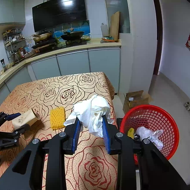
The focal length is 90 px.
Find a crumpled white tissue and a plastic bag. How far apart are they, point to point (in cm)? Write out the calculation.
Crumpled white tissue: at (93, 111), depth ≈ 11.0 cm
Plastic bag: at (148, 133), depth ≈ 25.8 cm
Gap in the image plane ≈ 23.8 cm
Depth gap = 25.8 − 11.0 = 14.8 cm
Total distance = √(gap in the image plane² + depth gap²) = √(23.8² + 14.8²) = 28.0 cm
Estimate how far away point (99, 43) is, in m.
0.894
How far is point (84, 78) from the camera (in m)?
0.456
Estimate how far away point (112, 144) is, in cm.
6.8
